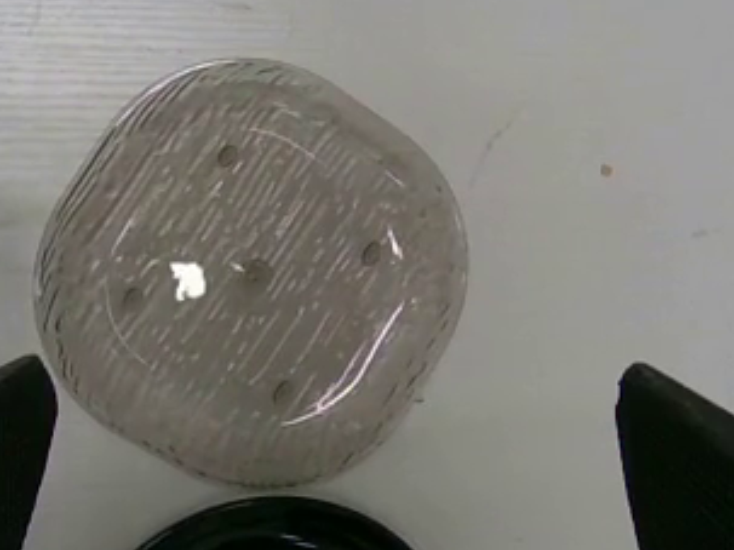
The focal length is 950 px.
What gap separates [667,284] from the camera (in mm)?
399

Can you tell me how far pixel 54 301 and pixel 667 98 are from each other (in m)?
0.258

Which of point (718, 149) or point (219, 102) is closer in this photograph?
point (219, 102)

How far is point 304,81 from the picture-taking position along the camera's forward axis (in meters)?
0.357

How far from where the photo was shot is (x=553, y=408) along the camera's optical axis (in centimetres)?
38.9

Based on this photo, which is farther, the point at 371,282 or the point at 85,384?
the point at 371,282

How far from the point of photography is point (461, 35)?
37.2 centimetres

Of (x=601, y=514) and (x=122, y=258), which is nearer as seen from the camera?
(x=122, y=258)

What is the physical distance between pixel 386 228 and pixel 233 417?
9.2 centimetres

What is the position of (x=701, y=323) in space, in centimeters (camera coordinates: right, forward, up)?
(14.3, 40.5, -2.1)

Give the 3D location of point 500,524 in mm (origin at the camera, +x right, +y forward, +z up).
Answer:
(54, 385, -102)

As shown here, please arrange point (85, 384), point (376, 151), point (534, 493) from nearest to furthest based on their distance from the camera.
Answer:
point (85, 384)
point (376, 151)
point (534, 493)

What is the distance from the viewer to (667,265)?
39.9cm

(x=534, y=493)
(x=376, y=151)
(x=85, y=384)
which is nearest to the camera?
(x=85, y=384)

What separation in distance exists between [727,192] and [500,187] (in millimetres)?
105

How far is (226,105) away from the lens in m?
0.350

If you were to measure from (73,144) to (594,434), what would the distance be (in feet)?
0.773

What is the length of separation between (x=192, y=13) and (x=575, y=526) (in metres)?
0.255

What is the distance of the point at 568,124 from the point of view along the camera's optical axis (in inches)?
15.15

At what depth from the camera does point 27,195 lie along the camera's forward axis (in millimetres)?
335

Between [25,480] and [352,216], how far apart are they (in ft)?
0.777

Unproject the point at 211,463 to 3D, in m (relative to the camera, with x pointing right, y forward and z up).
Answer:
(-0.058, 0.353, -0.070)

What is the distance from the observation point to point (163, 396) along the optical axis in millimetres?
349
